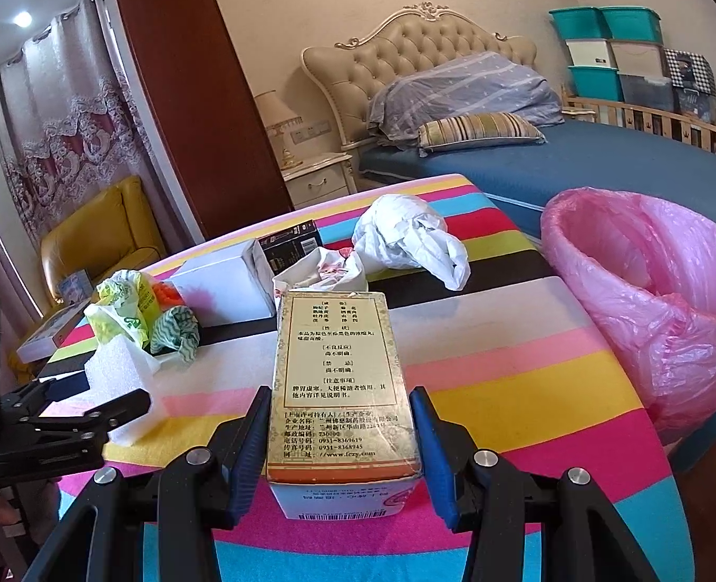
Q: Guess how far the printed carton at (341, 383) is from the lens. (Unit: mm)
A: It's roughly 118 mm from the lens.
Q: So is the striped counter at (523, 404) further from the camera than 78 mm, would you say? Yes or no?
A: yes
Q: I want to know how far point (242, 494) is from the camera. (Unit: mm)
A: The camera is 68 mm from point (242, 494).
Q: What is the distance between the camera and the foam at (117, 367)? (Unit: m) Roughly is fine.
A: Roughly 0.20 m from the viewpoint.
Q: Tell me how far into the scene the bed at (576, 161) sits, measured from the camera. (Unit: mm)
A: 859 mm from the camera.
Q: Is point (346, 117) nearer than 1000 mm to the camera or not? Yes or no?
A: no
